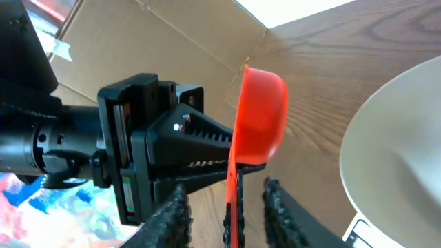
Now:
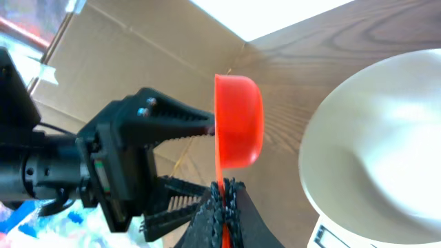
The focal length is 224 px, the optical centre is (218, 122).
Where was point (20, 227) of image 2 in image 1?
[30, 201]
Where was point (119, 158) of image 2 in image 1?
moved
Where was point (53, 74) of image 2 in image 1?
[67, 50]
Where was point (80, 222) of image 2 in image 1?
[88, 201]
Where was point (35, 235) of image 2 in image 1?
[44, 210]
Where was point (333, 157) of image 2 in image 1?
[377, 159]
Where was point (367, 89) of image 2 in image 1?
[429, 83]
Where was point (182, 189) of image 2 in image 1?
moved
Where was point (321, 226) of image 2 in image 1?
[351, 233]
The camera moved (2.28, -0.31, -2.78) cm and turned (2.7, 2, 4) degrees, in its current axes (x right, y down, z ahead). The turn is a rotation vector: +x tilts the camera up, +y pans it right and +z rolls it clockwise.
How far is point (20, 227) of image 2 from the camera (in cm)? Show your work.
Match in image 1: (30, 201)
Lens distortion: small
Corrected for the turn = (30, 201) rotated by (-2.7, -2, -4) degrees = (19, 230)
Parallax in y = 230 - 227 = 3 px, too small to triangulate
Depth ≈ 82.1 cm
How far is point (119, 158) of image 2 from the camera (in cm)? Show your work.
Match in image 1: it moved, so can't triangulate
Depth ≈ 15.1 cm
